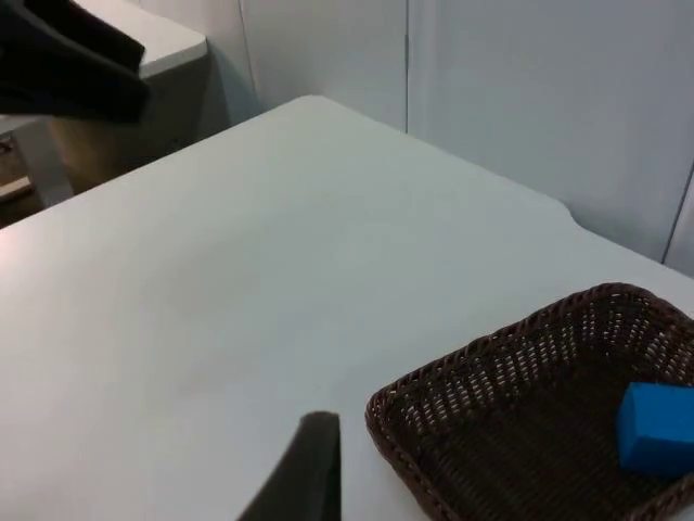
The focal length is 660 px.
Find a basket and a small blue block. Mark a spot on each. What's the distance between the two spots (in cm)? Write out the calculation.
Basket: at (500, 431), depth ≈ 55.9 cm
Small blue block: at (656, 413), depth ≈ 50.1 cm
Difference in the image plane ≈ 10.7 cm
Depth difference = 55.9 - 50.1 = 5.8 cm
Straight-line distance = √(difference in the image plane² + depth difference²) = √(10.7² + 5.8²) = 12.2 cm
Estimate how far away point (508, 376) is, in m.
0.58
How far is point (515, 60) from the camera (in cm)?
77.0
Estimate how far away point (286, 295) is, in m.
0.73
